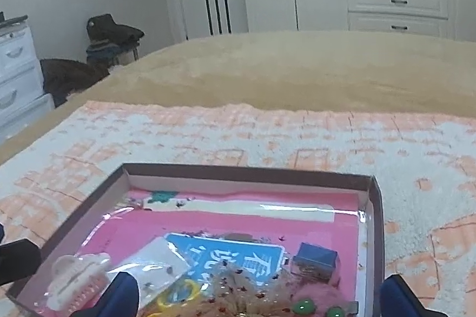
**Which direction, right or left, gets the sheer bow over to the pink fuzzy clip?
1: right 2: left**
1: right

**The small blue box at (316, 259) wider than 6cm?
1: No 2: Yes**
1: No

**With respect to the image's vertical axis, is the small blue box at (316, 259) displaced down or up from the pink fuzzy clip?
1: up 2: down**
1: up

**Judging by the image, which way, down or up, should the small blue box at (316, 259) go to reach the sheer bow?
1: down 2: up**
1: down

